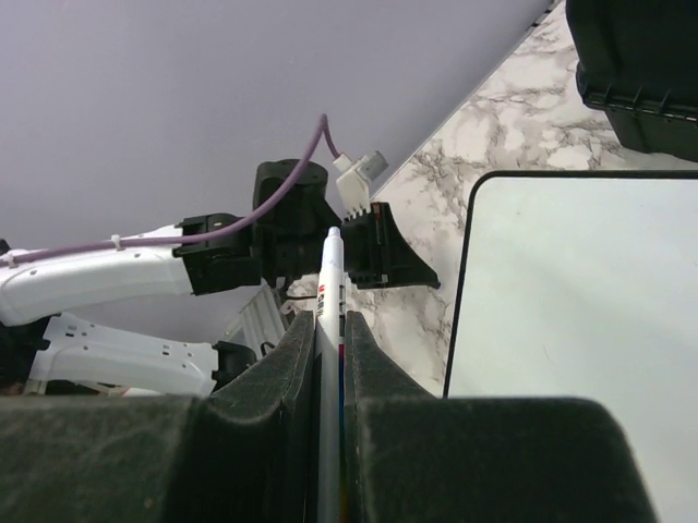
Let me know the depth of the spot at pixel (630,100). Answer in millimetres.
about 386 mm
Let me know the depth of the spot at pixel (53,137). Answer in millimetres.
about 608 mm
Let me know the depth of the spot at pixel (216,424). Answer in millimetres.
about 33 mm
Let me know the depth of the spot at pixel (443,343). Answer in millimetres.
about 527 mm
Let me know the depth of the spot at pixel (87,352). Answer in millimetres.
about 461 mm
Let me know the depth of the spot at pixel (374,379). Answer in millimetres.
about 85 mm
